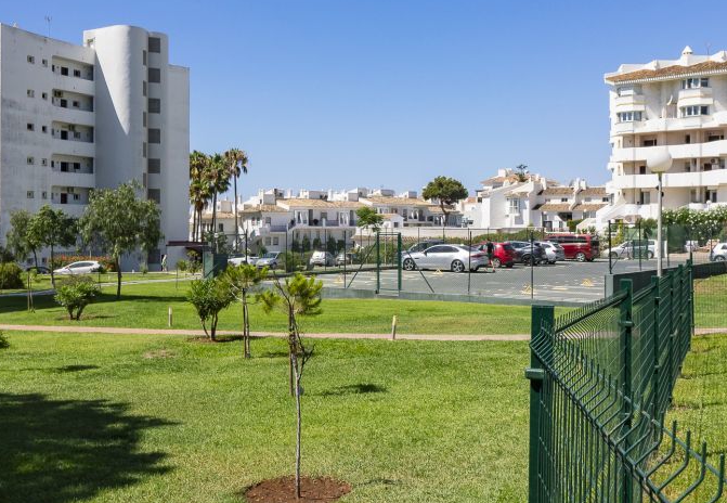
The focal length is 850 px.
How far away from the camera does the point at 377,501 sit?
25.0ft

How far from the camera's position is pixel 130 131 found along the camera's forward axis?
2701 inches

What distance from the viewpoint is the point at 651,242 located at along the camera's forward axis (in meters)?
42.1

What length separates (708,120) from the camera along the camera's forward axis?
6400 centimetres

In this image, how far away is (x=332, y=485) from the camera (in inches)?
321

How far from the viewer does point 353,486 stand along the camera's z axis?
811cm

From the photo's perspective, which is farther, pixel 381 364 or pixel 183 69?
pixel 183 69

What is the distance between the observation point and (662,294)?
31.6 ft

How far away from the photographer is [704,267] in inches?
1246

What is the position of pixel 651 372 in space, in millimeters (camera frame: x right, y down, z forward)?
(2806, 1169, 8230)

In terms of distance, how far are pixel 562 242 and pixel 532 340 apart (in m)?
52.0

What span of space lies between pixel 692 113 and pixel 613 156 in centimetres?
723

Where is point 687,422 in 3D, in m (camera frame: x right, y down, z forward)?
(3.74, 1.96, 9.77)

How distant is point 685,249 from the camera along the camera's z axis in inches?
1620

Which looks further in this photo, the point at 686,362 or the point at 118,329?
the point at 118,329

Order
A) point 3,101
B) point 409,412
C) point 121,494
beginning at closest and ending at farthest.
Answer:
1. point 121,494
2. point 409,412
3. point 3,101

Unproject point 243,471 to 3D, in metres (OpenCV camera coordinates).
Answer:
(-1.21, 2.21, 8.72)

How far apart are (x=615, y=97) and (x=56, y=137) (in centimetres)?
4559

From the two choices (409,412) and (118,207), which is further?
(118,207)

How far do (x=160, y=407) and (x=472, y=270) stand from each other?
104 ft

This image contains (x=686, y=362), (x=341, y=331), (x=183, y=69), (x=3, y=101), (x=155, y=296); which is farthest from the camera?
(x=183, y=69)

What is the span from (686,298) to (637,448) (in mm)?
11191

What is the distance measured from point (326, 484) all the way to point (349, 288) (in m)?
24.9
